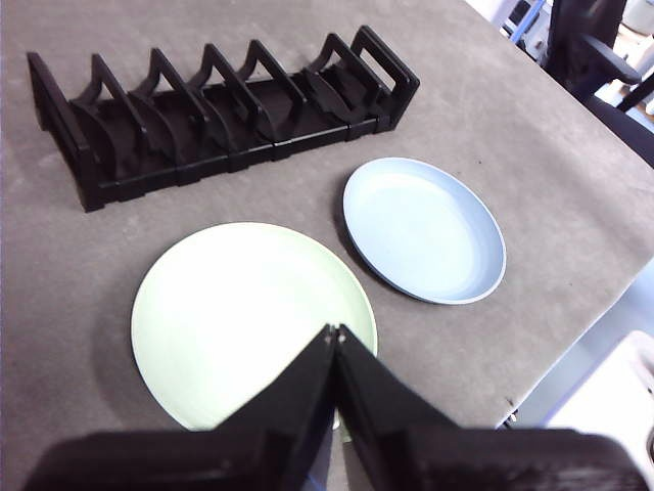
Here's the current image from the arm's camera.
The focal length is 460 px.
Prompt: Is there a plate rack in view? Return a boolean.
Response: True

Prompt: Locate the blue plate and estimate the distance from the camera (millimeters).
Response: x=425, y=230, 543 millimetres

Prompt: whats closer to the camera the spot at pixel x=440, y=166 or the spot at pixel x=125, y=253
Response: spot at pixel x=125, y=253

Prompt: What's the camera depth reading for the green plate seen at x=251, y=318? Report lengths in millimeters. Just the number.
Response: 401

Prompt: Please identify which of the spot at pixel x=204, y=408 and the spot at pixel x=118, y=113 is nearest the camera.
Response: spot at pixel x=204, y=408

